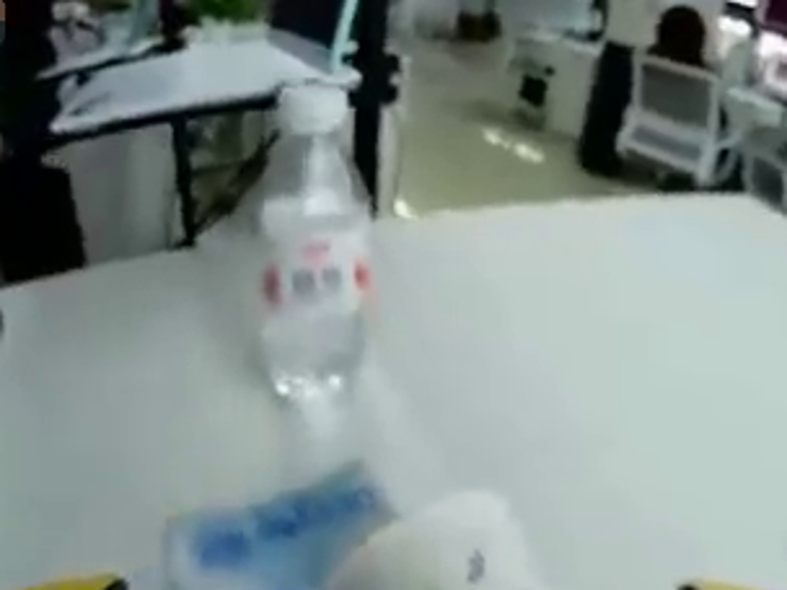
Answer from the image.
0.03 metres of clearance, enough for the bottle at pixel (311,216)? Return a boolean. false
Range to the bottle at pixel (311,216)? about 0.252 metres
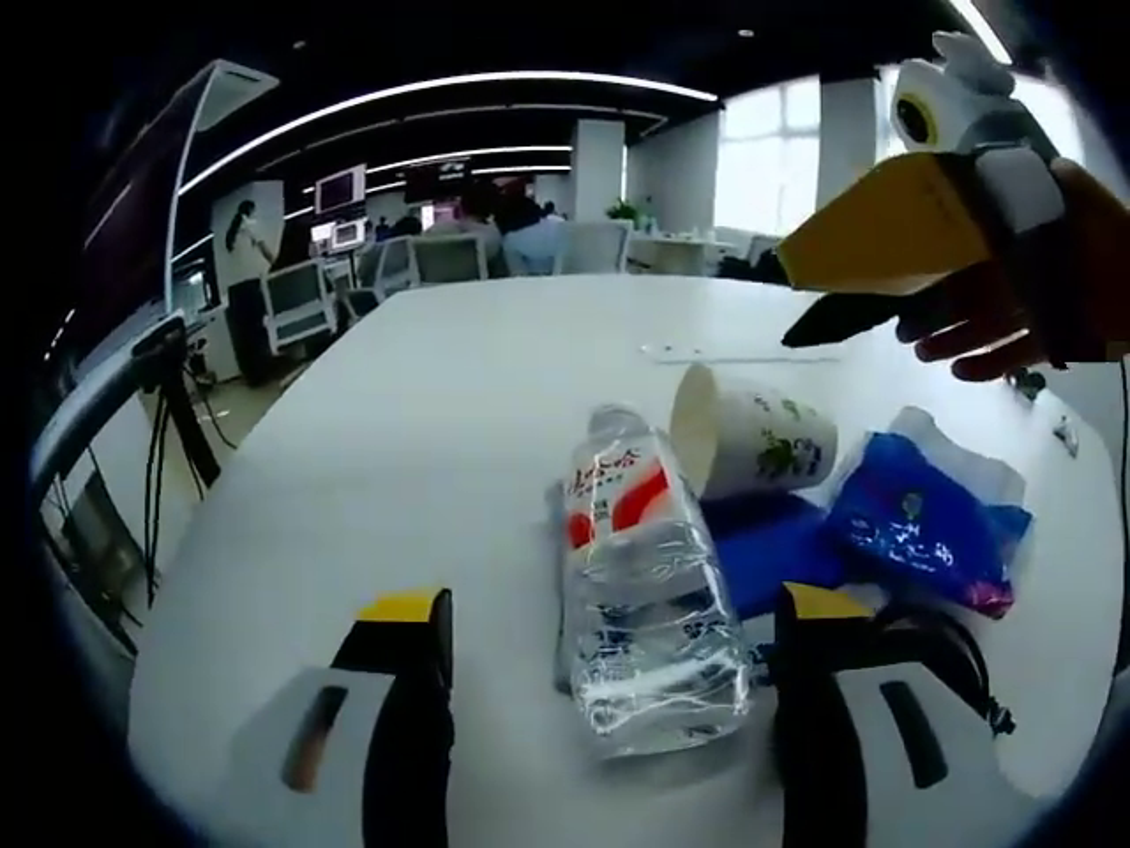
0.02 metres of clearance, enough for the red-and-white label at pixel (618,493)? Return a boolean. false
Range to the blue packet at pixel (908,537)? about 0.141 metres
